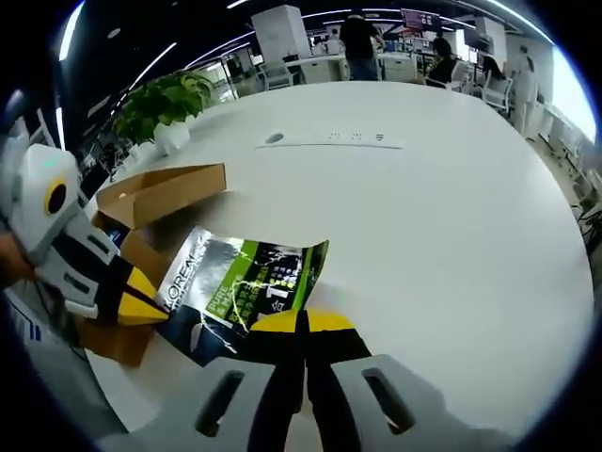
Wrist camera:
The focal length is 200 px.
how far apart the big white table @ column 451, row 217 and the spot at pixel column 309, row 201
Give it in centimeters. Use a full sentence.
The segment joining the big white table @ column 451, row 217 and the spot at pixel column 309, row 201 has a length of 17.3 centimeters.

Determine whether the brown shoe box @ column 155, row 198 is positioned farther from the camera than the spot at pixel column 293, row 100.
no

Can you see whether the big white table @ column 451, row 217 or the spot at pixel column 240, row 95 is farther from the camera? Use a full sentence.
Of the pair the big white table @ column 451, row 217 and the spot at pixel column 240, row 95, the one farther out is the spot at pixel column 240, row 95.

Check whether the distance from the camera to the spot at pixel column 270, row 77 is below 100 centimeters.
no

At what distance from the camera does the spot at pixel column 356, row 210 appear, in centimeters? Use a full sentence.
In this image, the depth of the spot at pixel column 356, row 210 is roughly 21.6 centimeters.

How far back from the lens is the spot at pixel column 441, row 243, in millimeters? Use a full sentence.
The distance from the camera to the spot at pixel column 441, row 243 is 163 millimeters.

